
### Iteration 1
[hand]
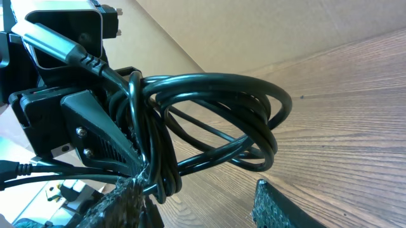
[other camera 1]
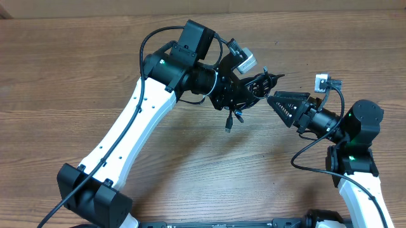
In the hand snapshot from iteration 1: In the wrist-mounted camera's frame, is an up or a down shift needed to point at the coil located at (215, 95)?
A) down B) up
B

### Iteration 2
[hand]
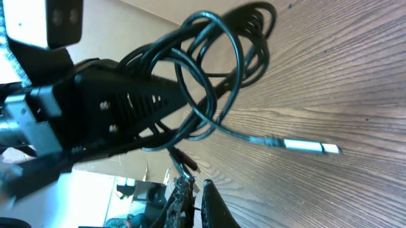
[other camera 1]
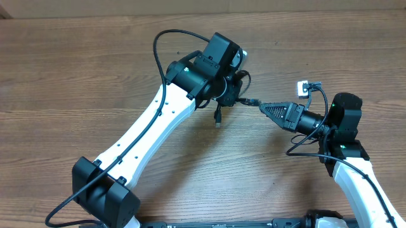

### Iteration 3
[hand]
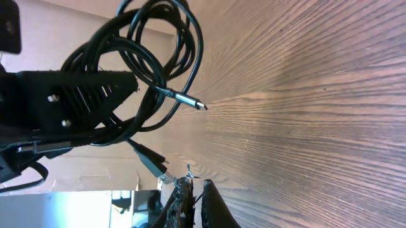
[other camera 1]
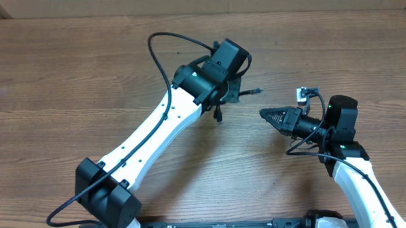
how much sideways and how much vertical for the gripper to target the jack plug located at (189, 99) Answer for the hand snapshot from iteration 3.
0.011 m left / 0.006 m up
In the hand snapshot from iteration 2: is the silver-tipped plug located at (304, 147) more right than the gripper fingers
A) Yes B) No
A
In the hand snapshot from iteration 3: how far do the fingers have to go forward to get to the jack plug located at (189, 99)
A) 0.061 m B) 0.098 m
B
